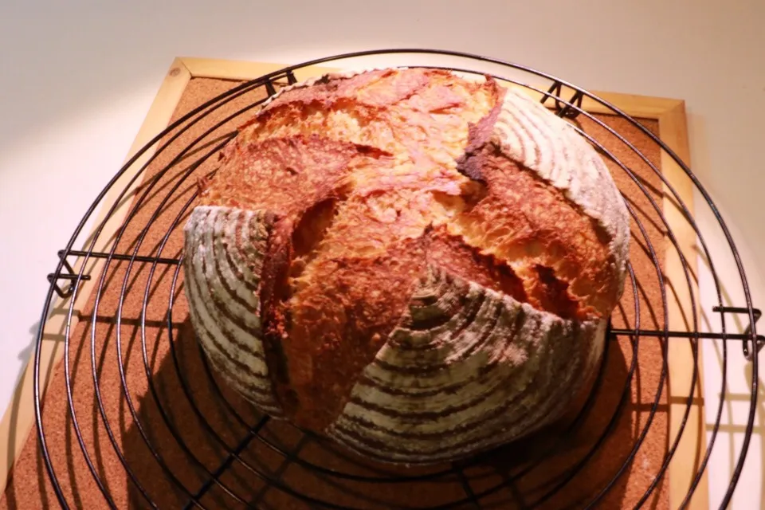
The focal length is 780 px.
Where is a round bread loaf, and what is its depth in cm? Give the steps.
Position in the image: (406, 263)
Edges: (186, 250), (623, 276)
Size in pixels = sqrt((623 - 186)^2 + (276 - 250)^2) = 438 px
Real size: about 20.5 cm
Distance from the camera = focal length * real size / size in pixels = 780 * 20.5 / 438 = 36.5 cm
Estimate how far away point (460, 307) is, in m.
0.339
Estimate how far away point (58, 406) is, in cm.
47.1
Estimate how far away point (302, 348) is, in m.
0.365
